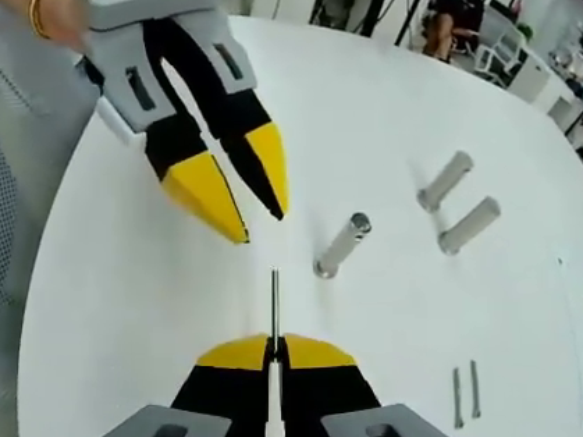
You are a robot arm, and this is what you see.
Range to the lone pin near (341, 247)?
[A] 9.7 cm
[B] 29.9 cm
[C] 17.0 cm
[C] 17.0 cm
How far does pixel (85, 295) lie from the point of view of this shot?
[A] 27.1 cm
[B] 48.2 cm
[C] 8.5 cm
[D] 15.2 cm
[D] 15.2 cm
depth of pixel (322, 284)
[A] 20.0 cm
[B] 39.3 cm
[A] 20.0 cm
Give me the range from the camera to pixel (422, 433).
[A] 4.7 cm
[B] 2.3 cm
[A] 4.7 cm
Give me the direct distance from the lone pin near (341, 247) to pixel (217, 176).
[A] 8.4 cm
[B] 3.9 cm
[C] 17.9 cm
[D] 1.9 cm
[A] 8.4 cm
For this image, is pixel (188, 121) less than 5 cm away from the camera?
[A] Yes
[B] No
[B] No
